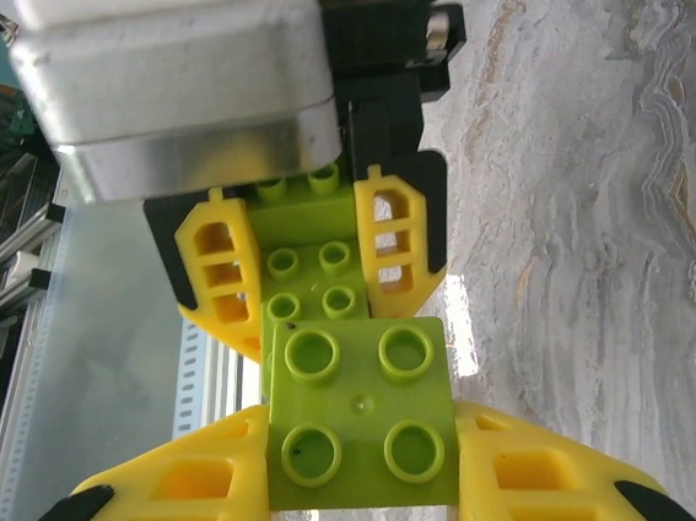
(1) quick check: pixel 259,283 or the square green brick at pixel 355,414 closer to cam?
Solution: the square green brick at pixel 355,414
(2) Depth to pixel 387,347, please.
Solution: 8.5 cm
(3) Guess how far pixel 578,456 is from the lens.
Solution: 6.9 cm
(4) Between pixel 582,112 and pixel 462,32, which is at greater depth?
Solution: pixel 582,112
(5) Are the camera and pixel 459,286 separated by more than 13 cm?
Solution: yes
(6) What's the as-the-crow-flies distance from pixel 578,456 to the square green brick at pixel 355,414?
Solution: 3.4 cm
